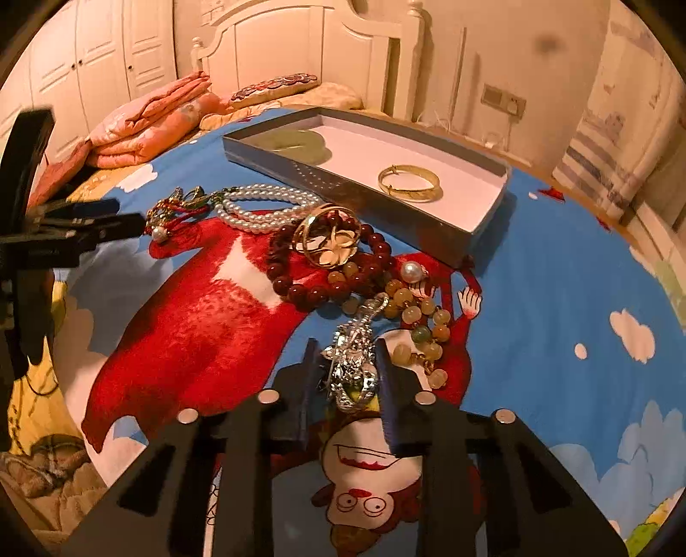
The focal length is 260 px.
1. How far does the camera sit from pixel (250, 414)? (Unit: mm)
67 mm.
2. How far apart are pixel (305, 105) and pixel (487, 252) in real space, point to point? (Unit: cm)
50.7 cm.
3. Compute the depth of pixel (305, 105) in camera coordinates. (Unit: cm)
47.9 cm.
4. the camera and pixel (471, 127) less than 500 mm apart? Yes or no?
No.
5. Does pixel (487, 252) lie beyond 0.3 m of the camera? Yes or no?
No.
